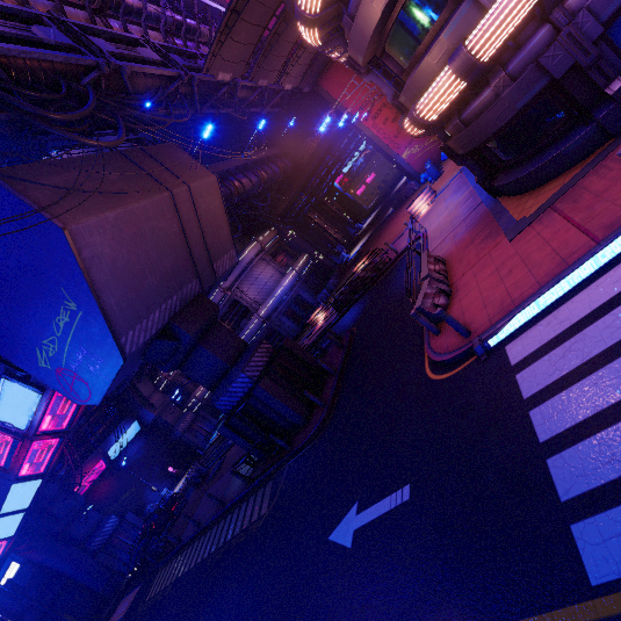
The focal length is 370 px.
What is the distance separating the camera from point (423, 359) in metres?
11.3

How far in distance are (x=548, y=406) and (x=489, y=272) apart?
218 inches

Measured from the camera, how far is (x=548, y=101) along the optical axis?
10234 mm

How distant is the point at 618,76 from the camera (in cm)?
886

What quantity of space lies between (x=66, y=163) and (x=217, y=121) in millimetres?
27679

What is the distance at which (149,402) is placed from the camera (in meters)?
42.0

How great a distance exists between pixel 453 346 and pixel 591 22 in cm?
860

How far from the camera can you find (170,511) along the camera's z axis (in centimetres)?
2959

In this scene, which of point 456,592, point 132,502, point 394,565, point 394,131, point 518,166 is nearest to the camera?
point 456,592

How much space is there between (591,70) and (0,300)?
19.7 m

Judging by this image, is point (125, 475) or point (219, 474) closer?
point (219, 474)

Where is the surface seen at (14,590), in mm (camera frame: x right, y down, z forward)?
(-19077, 18081, 25532)

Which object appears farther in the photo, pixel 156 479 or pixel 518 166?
pixel 156 479

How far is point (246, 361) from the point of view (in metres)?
17.4

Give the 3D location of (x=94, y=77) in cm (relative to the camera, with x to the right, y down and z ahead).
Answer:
(-727, -792, 1292)

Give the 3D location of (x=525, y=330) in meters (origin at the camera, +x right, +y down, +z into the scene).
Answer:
(4.75, 0.43, 7.94)

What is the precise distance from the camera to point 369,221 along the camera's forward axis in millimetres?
52793

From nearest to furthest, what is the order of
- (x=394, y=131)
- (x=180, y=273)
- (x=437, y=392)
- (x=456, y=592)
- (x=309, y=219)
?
(x=456, y=592), (x=437, y=392), (x=180, y=273), (x=394, y=131), (x=309, y=219)

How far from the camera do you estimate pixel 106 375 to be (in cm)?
1452

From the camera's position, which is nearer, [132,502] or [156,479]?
[132,502]

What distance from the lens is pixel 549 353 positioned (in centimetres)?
688

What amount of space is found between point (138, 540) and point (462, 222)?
100ft

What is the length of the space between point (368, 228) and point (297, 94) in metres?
18.8
